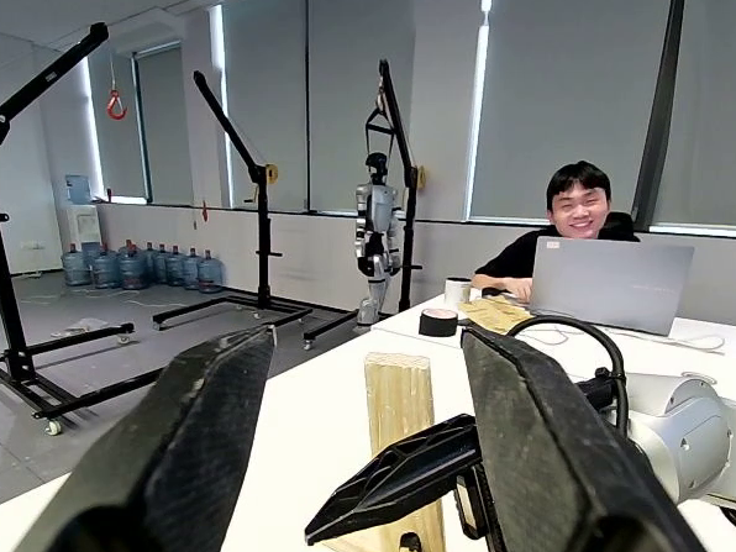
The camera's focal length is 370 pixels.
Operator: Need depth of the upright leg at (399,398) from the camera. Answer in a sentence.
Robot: The depth is 20.4 centimeters.
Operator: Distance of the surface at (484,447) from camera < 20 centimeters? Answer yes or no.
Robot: Yes
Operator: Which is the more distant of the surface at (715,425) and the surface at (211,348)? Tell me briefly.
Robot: Probably the surface at (715,425).
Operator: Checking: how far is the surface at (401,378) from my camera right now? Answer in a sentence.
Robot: The camera is 20.1 centimeters from the surface at (401,378).
